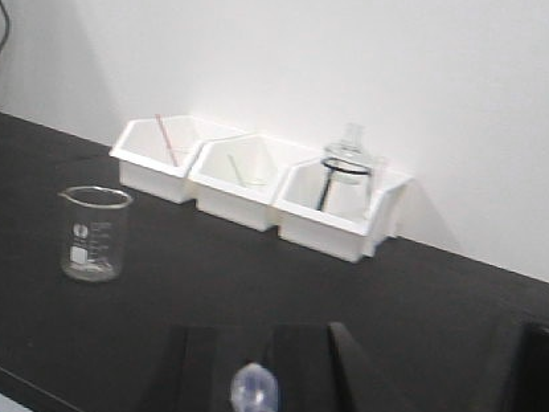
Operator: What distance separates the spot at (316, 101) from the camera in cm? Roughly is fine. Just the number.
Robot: 119
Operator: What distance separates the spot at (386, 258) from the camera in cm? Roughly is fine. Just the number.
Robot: 103
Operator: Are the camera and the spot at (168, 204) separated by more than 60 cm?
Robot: yes
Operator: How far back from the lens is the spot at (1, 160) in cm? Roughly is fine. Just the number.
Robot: 116
